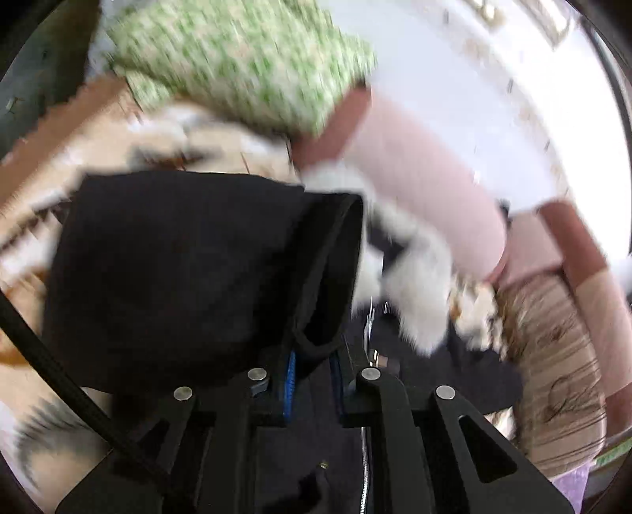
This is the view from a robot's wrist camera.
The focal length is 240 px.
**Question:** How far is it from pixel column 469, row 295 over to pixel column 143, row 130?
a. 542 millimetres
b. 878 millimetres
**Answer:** b.

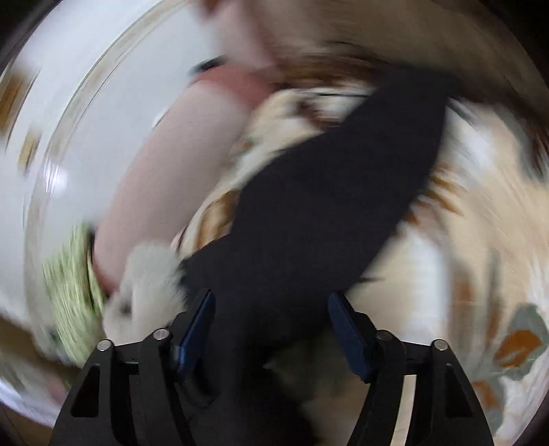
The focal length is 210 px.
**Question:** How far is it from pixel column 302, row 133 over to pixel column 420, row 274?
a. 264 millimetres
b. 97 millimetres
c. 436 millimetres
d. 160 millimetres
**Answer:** a.

